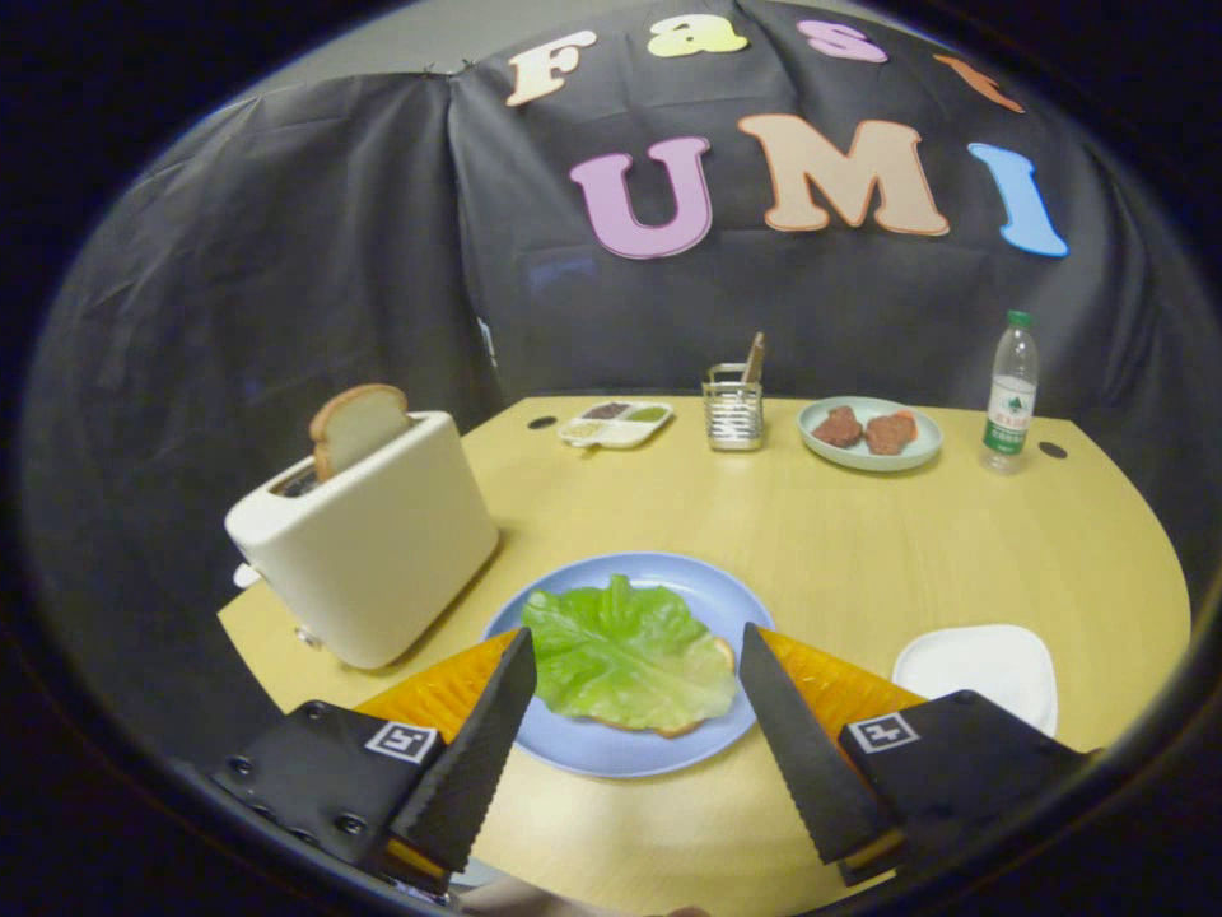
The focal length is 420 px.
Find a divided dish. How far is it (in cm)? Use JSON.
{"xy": [618, 424], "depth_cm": 66.9}
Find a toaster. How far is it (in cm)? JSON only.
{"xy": [372, 535], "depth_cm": 25.7}
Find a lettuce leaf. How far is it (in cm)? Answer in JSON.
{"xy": [623, 651], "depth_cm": 25.1}
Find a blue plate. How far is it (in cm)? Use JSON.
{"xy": [709, 592], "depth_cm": 30.9}
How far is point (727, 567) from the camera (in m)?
0.361
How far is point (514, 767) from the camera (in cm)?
19.5
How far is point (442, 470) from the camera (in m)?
0.325
